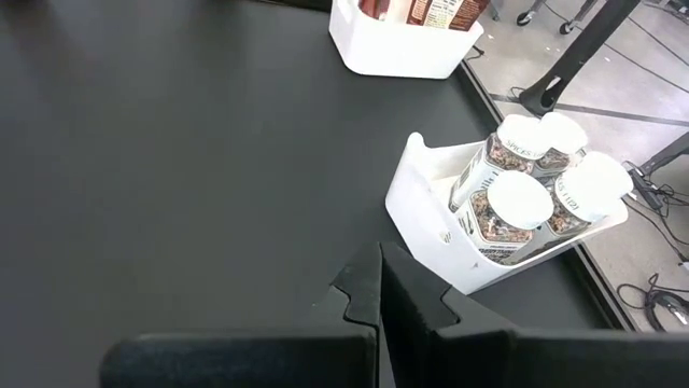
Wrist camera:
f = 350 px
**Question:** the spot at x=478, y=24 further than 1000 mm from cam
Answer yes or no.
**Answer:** No.

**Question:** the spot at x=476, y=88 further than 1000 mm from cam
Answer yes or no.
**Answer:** No.

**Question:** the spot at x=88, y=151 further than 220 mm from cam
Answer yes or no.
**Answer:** Yes.

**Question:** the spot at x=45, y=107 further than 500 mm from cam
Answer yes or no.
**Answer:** No.

